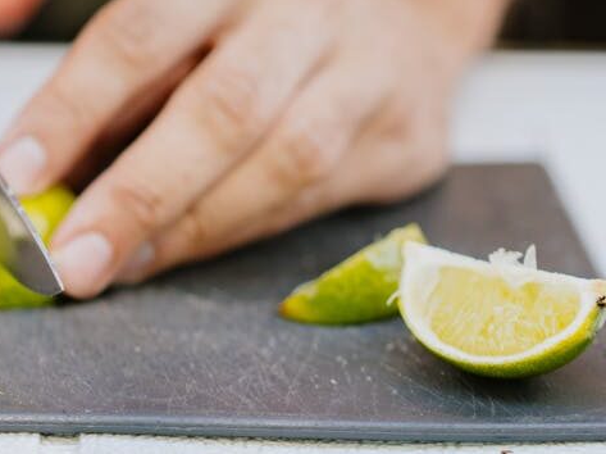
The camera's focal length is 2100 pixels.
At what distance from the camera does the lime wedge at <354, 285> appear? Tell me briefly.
The camera is separated from the lime wedge at <354, 285> by 21.9 in.

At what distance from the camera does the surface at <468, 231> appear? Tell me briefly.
The camera is separated from the surface at <468, 231> by 24.5 in.

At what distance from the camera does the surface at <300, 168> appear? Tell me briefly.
The camera is separated from the surface at <300, 168> by 23.4 in.

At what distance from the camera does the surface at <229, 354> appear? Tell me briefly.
The camera is separated from the surface at <229, 354> by 21.8 in.

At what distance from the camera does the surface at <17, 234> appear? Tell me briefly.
The camera is separated from the surface at <17, 234> by 21.8 in.

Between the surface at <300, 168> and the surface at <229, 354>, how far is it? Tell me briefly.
The distance of the surface at <229, 354> from the surface at <300, 168> is about 2.7 in.

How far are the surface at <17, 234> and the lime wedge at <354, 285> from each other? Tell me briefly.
The distance separating the surface at <17, 234> and the lime wedge at <354, 285> is roughly 3.6 in.

